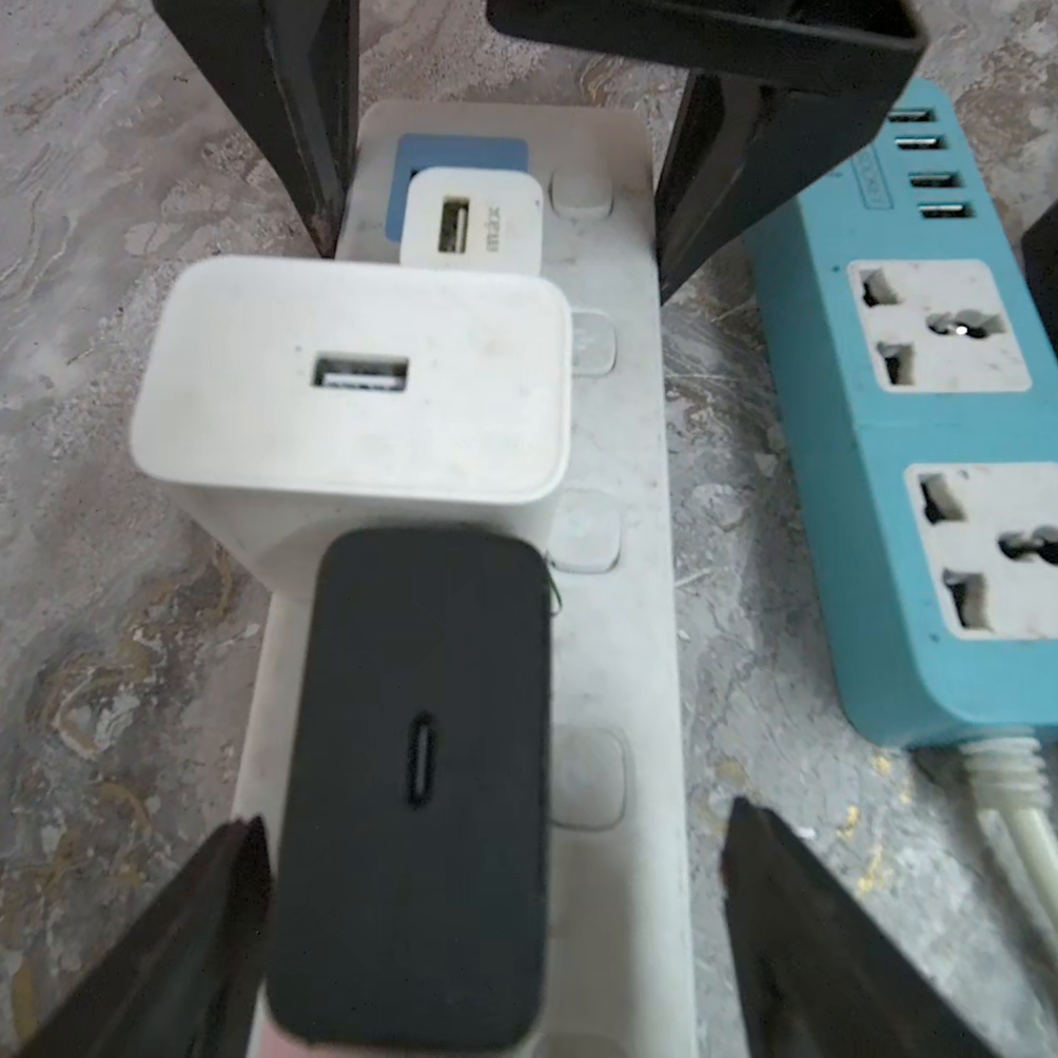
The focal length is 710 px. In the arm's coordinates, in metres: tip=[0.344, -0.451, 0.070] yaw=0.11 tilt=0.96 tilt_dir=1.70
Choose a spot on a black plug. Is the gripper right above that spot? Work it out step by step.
Black plug: at (420, 778)
Going straight down, the gripper lands at: (496, 840)
Error right in the image ~ -0.006 m
Error up in the image ~ 0.006 m
Image right, in the arm's axes = (cos(yaw), sin(yaw)) = (cos(0.11), sin(0.11)) = (0.994, 0.110)
Image up, in the arm's axes = (-sin(yaw), cos(yaw)) = (-0.110, 0.994)
Move = error right * image right + error up * image up = -0.006 * (0.994, 0.110) + 0.006 * (-0.110, 0.994) = (-0.007, 0.005) m
New position = tip + move = (0.344, -0.451) + (-0.007, 0.005) = (0.337, -0.446) m
Length of the move = sqrt((-0.007)**2 + 0.005**2) = 0.009 m
Lined up (within 0.02 m)? 0.009 < 0.02, so yes
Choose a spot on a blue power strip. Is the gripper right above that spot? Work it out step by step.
Blue power strip: at (958, 451)
Going straight down, the gripper lands at: (496, 840)
Error right in the image ~ 0.096 m
Error up in the image ~ 0.067 m
Image right, in the arm's axes = (cos(yaw), sin(yaw)) = (cos(0.11), sin(0.11)) = (0.994, 0.110)
Image up, in the arm's axes = (-sin(yaw), cos(yaw)) = (-0.110, 0.994)
Move = error right * image right + error up * image up = 0.096 * (0.994, 0.110) + 0.067 * (-0.110, 0.994) = (0.088, 0.077) m
New position = tip + move = (0.344, -0.451) + (0.088, 0.077) = (0.432, -0.374) m
Length of the move = sqrt(0.088**2 + 0.077**2) = 0.117 m
Lined up (within 0.02 m)? 0.117 >= 0.02, so no
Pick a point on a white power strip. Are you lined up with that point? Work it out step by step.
White power strip: at (610, 670)
Going straight down, the gripper lands at: (496, 840)
Error right in the image ~ 0.020 m
Error up in the image ~ 0.026 m
Image right, in the arm's axes = (cos(yaw), sin(yaw)) = (cos(0.11), sin(0.11)) = (0.994, 0.110)
Image up, in the arm's axes = (-sin(yaw), cos(yaw)) = (-0.110, 0.994)
Move = error right * image right + error up * image up = 0.020 * (0.994, 0.110) + 0.026 * (-0.110, 0.994) = (0.017, 0.028) m
New position = tip + move = (0.344, -0.451) + (0.017, 0.028) = (0.361, -0.423) m
Length of the move = sqrt(0.017**2 + 0.028**2) = 0.033 m
Lined up (within 0.02 m)? 0.033 >= 0.02, so no
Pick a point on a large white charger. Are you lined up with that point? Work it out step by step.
Large white charger: at (356, 384)
Going straight down, the gripper lands at: (496, 840)
Error right in the image ~ -0.016 m
Error up in the image ~ 0.046 m
Image right, in the arm's axes = (cos(yaw), sin(yaw)) = (cos(0.11), sin(0.11)) = (0.994, 0.110)
Image up, in the arm's axes = (-sin(yaw), cos(yaw)) = (-0.110, 0.994)
Move = error right * image right + error up * image up = -0.016 * (0.994, 0.110) + 0.046 * (-0.110, 0.994) = (-0.021, 0.044) m
New position = tip + move = (0.344, -0.451) + (-0.021, 0.044) = (0.323, -0.407) m
Length of the move = sqrt((-0.021)**2 + 0.044**2) = 0.049 m
Lined up (within 0.02 m)? 0.049 >= 0.02, so no
